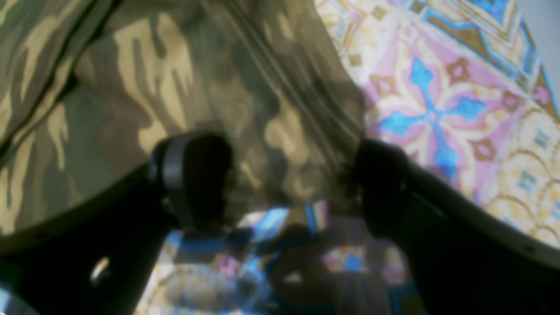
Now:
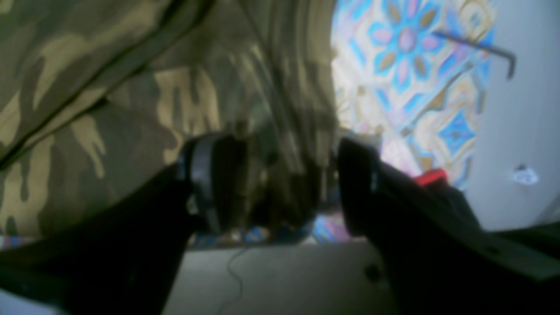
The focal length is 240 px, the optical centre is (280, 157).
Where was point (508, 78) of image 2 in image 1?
out of view
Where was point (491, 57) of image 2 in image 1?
out of view
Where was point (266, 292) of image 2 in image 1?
out of view
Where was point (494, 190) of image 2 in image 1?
out of view
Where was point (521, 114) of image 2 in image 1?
out of view
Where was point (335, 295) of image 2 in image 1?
out of view
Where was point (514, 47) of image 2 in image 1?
out of view
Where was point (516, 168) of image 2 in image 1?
out of view
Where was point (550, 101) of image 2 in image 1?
out of view
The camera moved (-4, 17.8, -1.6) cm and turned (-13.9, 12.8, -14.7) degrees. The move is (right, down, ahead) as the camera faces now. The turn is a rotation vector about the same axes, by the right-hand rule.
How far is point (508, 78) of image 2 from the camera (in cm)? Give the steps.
Match in image 1: out of view, so can't triangulate
Estimated depth ≈ 22.0 cm
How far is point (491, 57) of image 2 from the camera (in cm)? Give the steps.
Match in image 1: out of view, so can't triangulate
Estimated depth ≈ 21.1 cm
